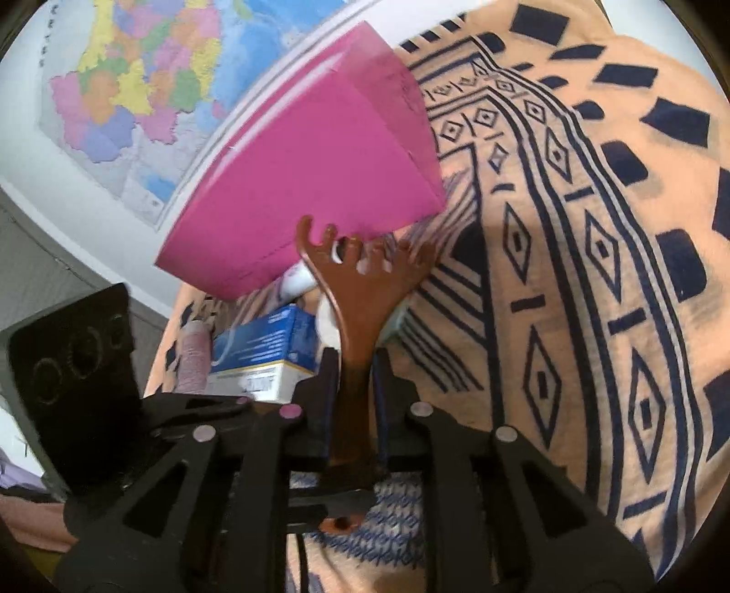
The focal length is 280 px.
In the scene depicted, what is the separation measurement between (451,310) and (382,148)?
8.6 centimetres

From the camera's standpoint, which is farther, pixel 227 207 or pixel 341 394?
pixel 227 207

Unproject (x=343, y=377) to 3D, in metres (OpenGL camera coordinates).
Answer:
(-0.004, -0.036, -0.109)

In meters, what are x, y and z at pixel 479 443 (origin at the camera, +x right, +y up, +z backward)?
(0.035, -0.044, -0.064)

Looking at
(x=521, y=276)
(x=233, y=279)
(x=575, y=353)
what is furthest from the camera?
(x=233, y=279)

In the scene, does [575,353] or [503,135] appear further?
[503,135]

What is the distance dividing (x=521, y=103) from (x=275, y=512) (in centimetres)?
27.1

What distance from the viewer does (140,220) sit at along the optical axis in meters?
0.66

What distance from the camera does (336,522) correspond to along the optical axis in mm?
92

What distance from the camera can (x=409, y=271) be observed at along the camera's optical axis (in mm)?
133

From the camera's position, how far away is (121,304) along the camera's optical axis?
10.7 centimetres

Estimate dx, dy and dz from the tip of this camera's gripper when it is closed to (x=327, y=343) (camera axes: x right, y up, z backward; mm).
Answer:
(-16, 4, -27)

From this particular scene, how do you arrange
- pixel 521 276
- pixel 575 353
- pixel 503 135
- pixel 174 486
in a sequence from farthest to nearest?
1. pixel 503 135
2. pixel 521 276
3. pixel 575 353
4. pixel 174 486

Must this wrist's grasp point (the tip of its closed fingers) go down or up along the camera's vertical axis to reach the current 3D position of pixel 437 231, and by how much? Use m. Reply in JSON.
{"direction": "up", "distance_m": 0.069}

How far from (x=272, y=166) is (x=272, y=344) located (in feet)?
0.34

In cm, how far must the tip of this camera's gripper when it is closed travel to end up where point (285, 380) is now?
4.3

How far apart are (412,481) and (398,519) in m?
0.02

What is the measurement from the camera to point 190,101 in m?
0.34

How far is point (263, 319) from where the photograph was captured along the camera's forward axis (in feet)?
0.59

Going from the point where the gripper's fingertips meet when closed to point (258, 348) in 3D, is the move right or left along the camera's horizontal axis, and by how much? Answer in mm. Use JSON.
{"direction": "left", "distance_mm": 63}

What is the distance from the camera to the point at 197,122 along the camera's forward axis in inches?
15.13

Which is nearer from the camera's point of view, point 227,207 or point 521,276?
point 521,276

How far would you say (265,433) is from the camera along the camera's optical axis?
0.07 meters

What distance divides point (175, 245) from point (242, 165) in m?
0.13

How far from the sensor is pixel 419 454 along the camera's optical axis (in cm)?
6.5

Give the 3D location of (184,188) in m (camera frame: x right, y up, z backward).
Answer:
(-0.392, 0.226, -0.535)

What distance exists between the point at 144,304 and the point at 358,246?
5.092 ft
